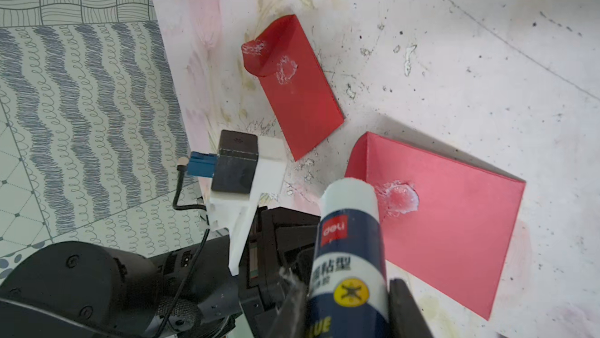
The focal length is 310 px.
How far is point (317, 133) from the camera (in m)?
0.32
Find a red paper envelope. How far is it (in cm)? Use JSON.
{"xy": [449, 205], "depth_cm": 22.1}
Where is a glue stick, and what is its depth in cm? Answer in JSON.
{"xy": [346, 337], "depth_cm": 7.2}
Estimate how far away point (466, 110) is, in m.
0.20
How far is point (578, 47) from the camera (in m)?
0.15
